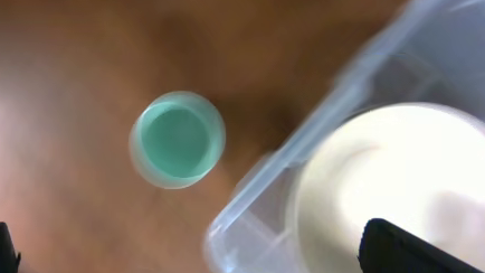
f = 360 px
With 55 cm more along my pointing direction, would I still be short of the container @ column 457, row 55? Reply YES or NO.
NO
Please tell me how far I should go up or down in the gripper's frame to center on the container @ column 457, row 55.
down by 2.3 cm
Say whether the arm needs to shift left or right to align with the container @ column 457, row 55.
right
